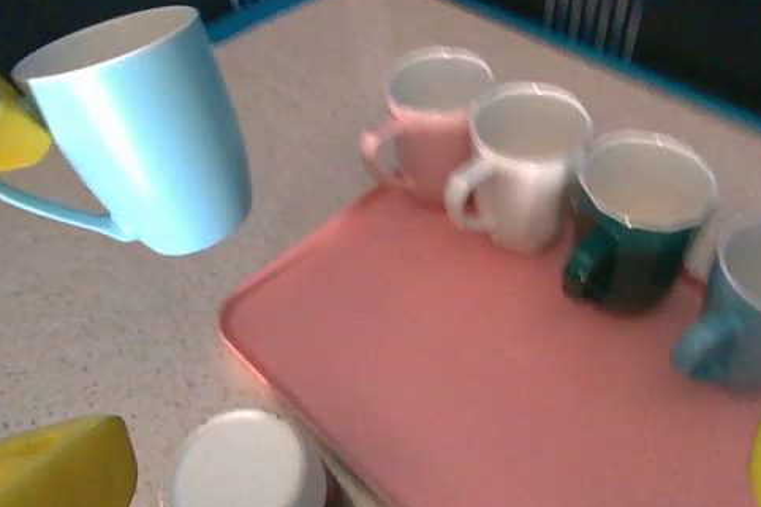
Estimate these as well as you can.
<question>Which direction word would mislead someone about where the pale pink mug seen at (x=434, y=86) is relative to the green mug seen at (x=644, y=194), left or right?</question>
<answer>Right</answer>
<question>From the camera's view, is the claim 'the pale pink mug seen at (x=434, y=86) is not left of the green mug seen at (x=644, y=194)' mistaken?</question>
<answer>Yes</answer>
